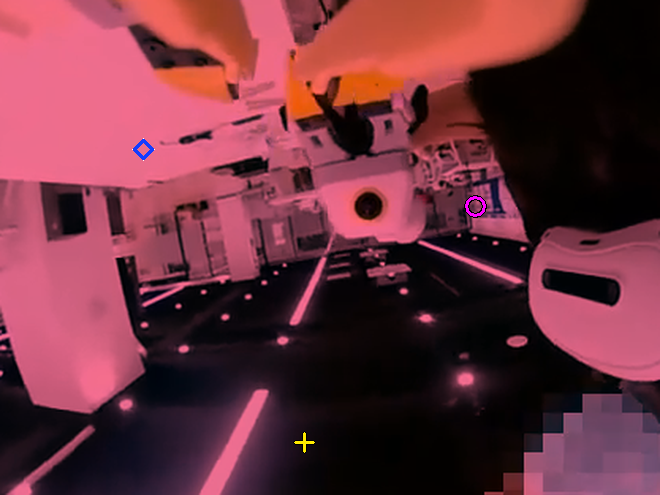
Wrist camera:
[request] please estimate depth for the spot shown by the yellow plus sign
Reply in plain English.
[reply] Estimated at 7.6 ft.
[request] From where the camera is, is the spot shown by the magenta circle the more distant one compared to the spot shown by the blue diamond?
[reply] yep
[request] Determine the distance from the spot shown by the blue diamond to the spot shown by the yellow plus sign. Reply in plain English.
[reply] I get 7.7 ft.
